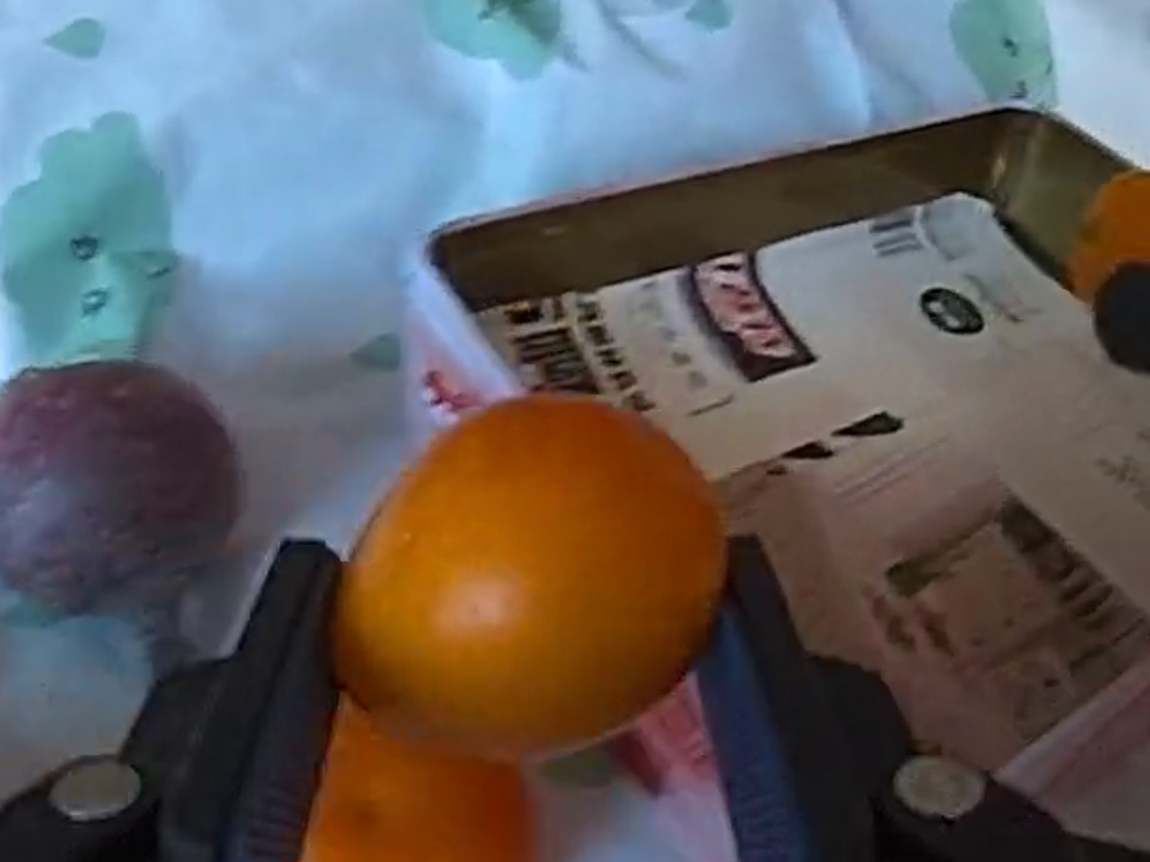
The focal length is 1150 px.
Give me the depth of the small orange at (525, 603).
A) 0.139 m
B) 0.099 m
B)
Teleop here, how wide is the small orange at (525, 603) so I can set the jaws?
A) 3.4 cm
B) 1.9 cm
A)
